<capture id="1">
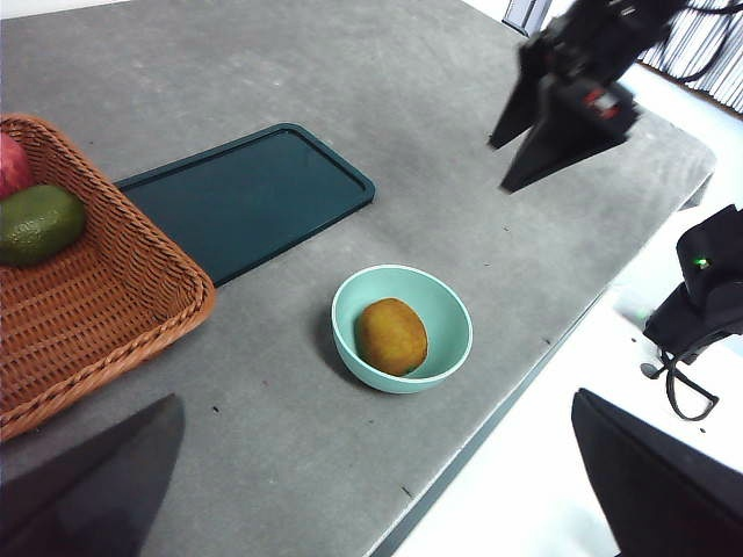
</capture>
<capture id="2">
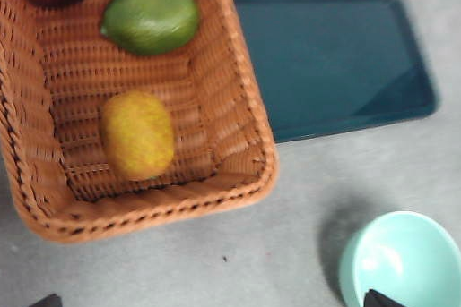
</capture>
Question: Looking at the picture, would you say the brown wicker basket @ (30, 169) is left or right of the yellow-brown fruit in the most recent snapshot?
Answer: Left

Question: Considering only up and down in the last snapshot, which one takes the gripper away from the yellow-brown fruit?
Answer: Down

